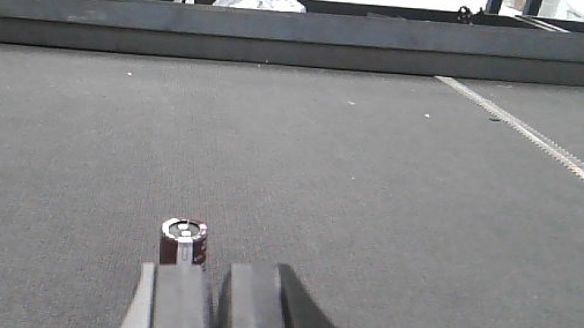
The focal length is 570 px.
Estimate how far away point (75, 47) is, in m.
0.887
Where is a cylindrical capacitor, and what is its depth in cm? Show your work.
Pixel: (182, 233)
Opposite edges: (161, 241), (206, 241)
Size in the image = 206 − 161 = 45 px
Physical size ≈ 2.8 cm
Depth = focal length × physical size / size in the image = 570 × 2.8 / 45 = 35.5 cm
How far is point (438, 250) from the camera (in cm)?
43.5
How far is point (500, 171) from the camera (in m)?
0.589
